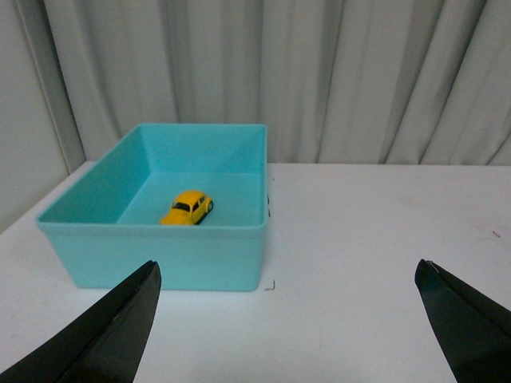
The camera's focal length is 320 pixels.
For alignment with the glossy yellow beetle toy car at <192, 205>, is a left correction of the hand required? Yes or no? yes
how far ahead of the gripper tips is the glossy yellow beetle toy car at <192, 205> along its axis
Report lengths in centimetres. 31.7 centimetres
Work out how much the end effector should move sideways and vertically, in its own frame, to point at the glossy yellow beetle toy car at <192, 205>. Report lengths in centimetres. left: 9.9 centimetres / down: 17.4 centimetres
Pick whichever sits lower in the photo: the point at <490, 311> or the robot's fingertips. the point at <490, 311>
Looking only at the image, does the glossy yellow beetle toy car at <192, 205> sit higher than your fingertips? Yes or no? yes
